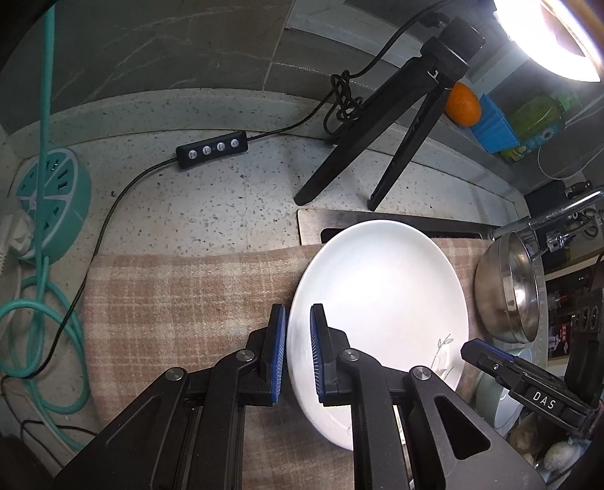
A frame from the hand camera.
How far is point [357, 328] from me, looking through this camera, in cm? around 15.7cm
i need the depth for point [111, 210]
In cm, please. around 14.1cm
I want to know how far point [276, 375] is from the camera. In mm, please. around 73mm
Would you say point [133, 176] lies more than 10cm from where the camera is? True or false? true
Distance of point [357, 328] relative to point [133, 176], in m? around 0.237m
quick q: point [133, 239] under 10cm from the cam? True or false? false
